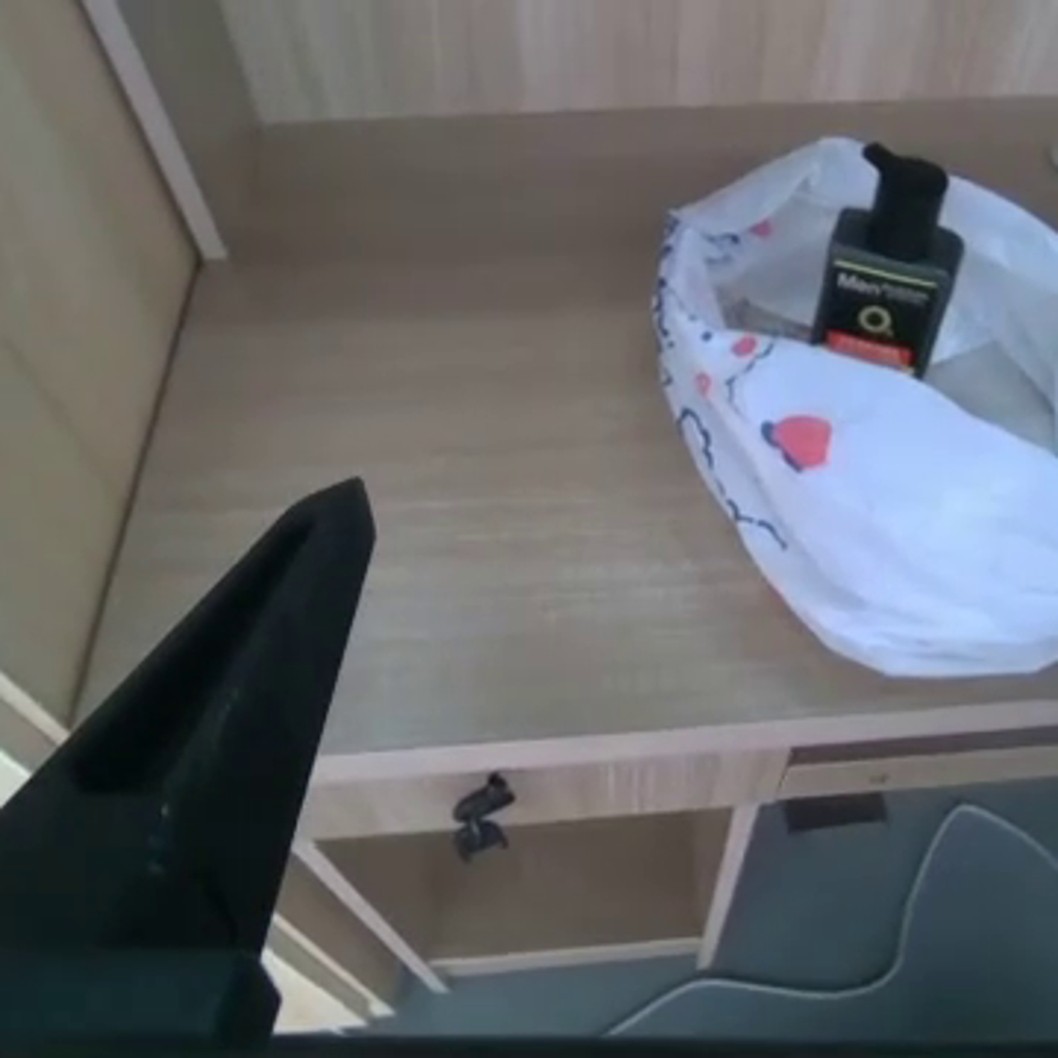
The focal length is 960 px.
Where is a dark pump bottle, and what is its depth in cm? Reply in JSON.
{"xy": [894, 254], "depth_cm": 44.7}
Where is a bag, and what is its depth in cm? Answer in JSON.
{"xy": [921, 524], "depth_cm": 37.4}
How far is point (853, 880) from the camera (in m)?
1.080
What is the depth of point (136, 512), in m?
0.476
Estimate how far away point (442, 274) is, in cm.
57.8
